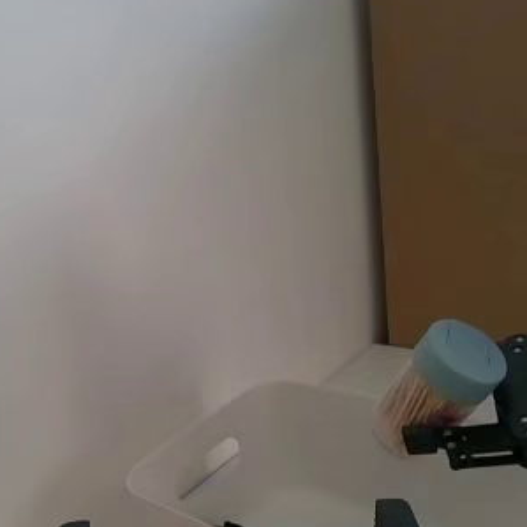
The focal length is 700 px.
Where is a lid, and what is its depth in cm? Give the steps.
Location: (459, 360)
Edge pixels: (425, 335), (493, 389)
Span in the image = sqrt((493 - 425)^2 + (389 - 335)^2) = 87 px
True span ≈ 4.7 cm
Depth = focal length * true span / span in the image = 700 * 4.7 / 87 = 37.8 cm
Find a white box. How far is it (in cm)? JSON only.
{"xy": [286, 460], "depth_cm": 63.4}
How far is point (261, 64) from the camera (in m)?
0.694
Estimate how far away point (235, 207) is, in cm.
69.0
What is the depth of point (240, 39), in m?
0.666
